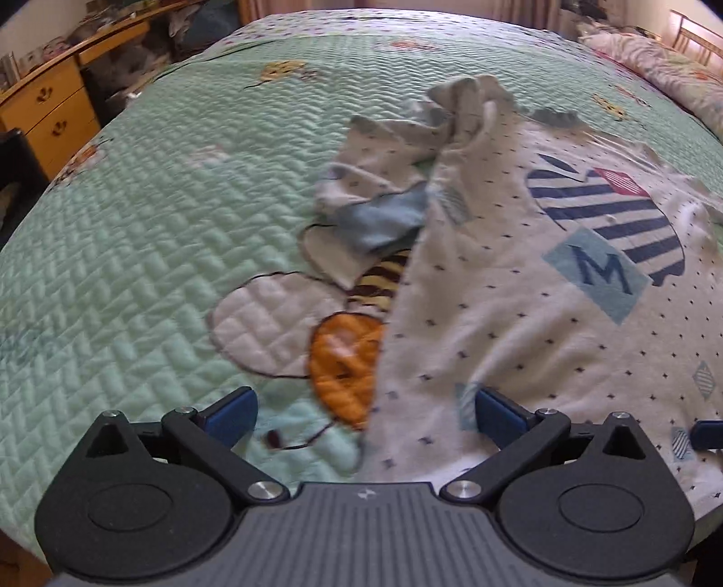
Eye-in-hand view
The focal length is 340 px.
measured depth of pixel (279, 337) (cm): 17
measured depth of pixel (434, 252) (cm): 19
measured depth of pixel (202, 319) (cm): 18
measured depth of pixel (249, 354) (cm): 16
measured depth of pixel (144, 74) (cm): 123
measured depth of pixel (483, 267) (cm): 19
